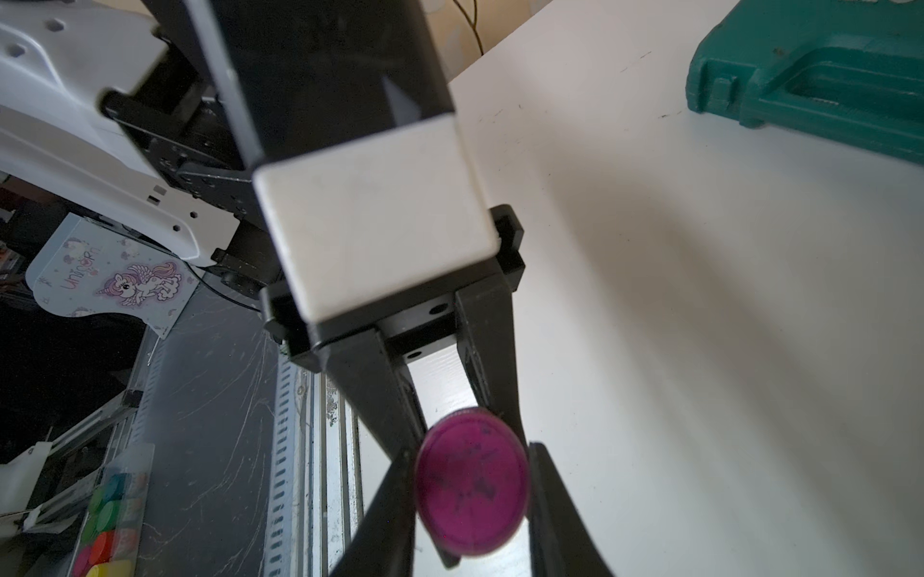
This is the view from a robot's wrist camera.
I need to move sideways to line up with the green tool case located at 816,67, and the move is 255 millimeters to the right.
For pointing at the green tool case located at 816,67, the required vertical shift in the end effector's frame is up.
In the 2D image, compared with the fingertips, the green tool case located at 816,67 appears higher.
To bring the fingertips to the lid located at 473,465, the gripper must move 1 millimeter to the right, 3 millimeters up and 1 millimeter back.
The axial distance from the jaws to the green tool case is 218 millimeters.
